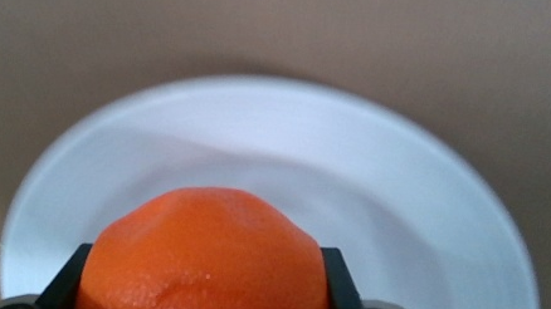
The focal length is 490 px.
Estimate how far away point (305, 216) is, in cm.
20.4
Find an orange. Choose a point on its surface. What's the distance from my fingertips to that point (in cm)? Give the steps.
Where the fingertips would meet: at (209, 283), depth ~ 16.4 cm
Orange: at (204, 300), depth ~ 11.5 cm
Forward = object depth - fingertip depth = 11.5 - 16.4 = -4.9 cm
Right of the fingertips ~ 0.2 cm
Down from the fingertips ~ -1.4 cm
Straight-line distance = sqrt(forward**2 + right**2 + down**2) = sqrt((-4.9)**2 + 0.2**2 + (-1.4)**2) = 5.1 cm
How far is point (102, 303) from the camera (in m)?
0.119
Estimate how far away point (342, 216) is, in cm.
20.0
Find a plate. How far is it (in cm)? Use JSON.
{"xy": [430, 244], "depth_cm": 19.1}
